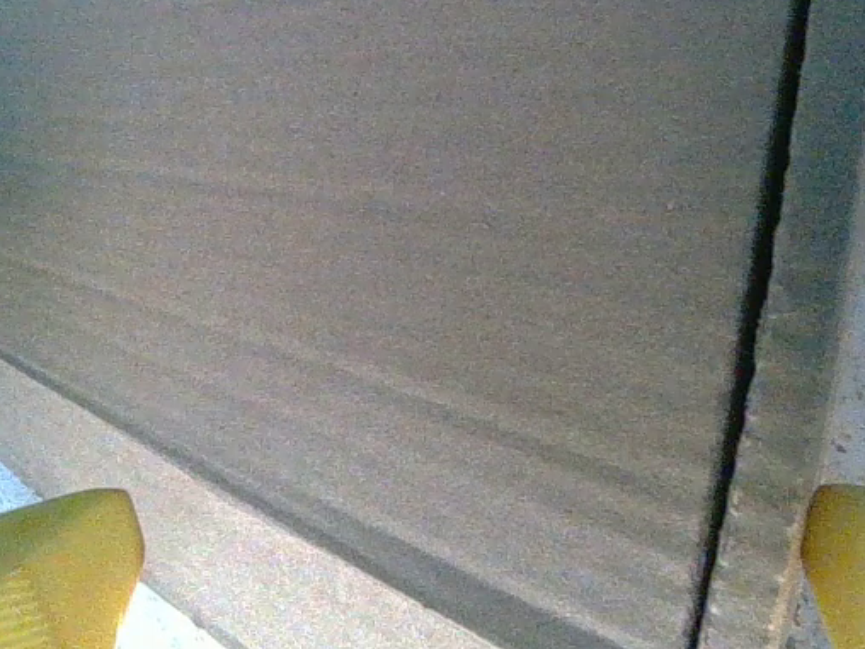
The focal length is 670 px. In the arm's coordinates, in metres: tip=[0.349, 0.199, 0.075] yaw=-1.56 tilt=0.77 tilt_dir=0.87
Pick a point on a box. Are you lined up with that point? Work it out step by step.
Box: pixel (390, 166)
Going straight down, the gripper lands at: (566, 472)
Gap right in the image ~ -0.040 m
Gap up in the image ~ 0.058 m
Image right, in the arm's axes = (cos(yaw), sin(yaw)) = (cos(-1.56), sin(-1.56)) = (0.011, -1.000)
Image up, in the arm's axes = (-sin(yaw), cos(yaw)) = (1.000, 0.011)
Move = gap right * image right + gap up * image up = -0.040 * (0.011, -1.000) + 0.058 * (1.000, 0.011) = (0.058, 0.041) m
New position = tip + move = (0.349, 0.199) + (0.058, 0.041) = (0.407, 0.240) m
Length of the move = sqrt(0.058**2 + 0.041**2) = 0.071 m
Lined up (within 0.02 m)? 0.071 >= 0.02, so no
